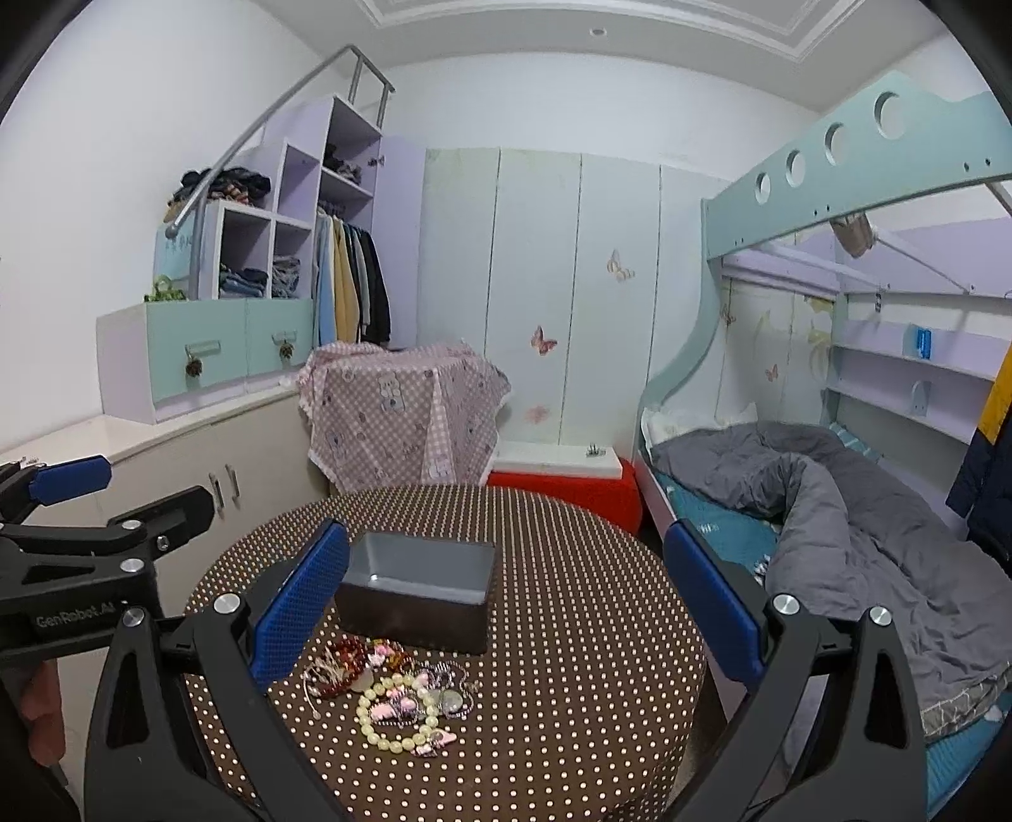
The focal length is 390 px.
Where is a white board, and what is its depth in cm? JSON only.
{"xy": [539, 184], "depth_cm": 160.1}
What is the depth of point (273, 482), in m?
1.003
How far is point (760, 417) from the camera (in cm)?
168.9
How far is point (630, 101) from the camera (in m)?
1.425
